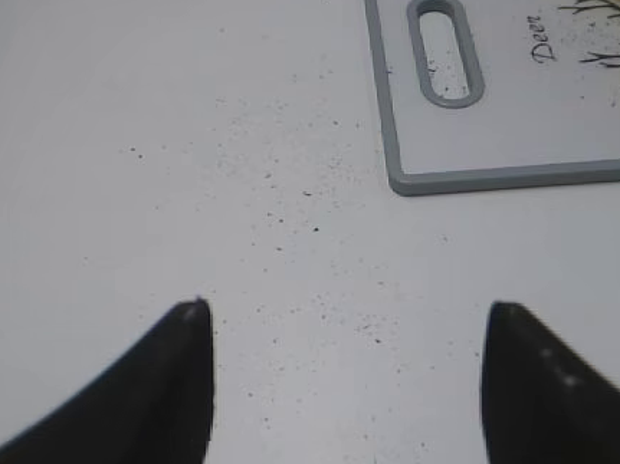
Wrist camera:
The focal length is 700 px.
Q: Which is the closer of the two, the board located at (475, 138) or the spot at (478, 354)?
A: the spot at (478, 354)
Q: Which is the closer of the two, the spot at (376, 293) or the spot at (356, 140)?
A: the spot at (376, 293)
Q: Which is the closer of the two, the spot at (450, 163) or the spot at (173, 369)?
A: the spot at (173, 369)
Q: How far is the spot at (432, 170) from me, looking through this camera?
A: ~407 millimetres
